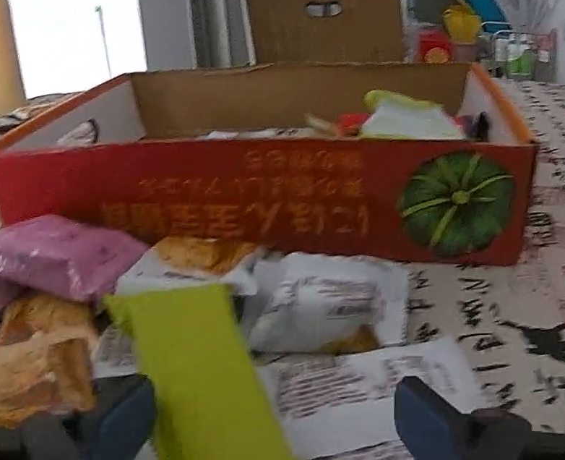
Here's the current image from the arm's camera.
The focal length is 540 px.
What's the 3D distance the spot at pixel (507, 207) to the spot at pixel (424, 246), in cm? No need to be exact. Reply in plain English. The distance of the spot at pixel (507, 207) from the spot at pixel (424, 246) is about 5 cm.
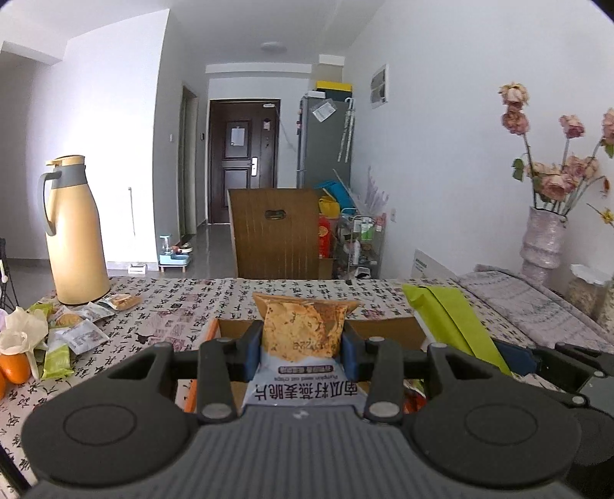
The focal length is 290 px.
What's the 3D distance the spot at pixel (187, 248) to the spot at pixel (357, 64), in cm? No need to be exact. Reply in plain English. The distance of the spot at pixel (187, 248) from the spot at pixel (357, 64) is about 273 cm.
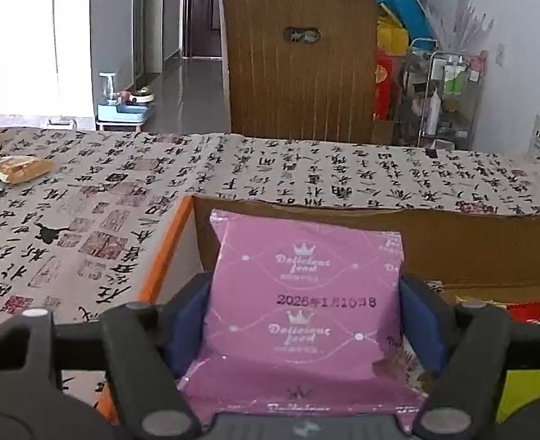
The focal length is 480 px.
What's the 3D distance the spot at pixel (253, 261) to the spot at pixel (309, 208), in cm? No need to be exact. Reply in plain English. The distance of the spot at pixel (253, 261) from the spot at pixel (309, 208) is about 19 cm.
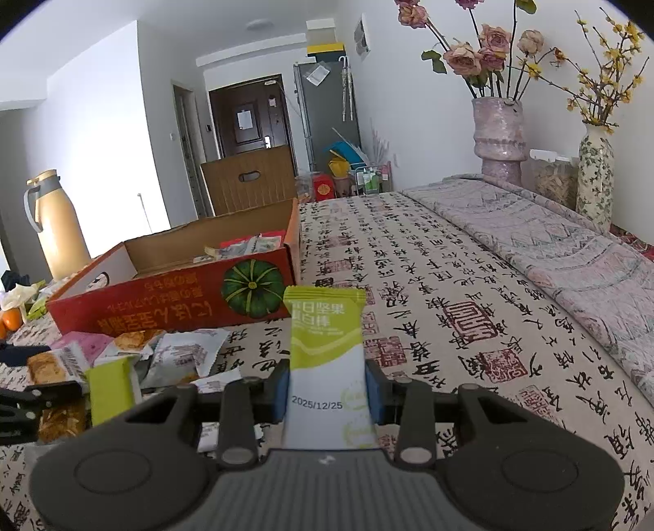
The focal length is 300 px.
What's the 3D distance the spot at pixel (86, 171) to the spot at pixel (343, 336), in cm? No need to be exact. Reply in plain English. The distance of the spot at pixel (86, 171) from the spot at pixel (343, 336) is about 346 cm.
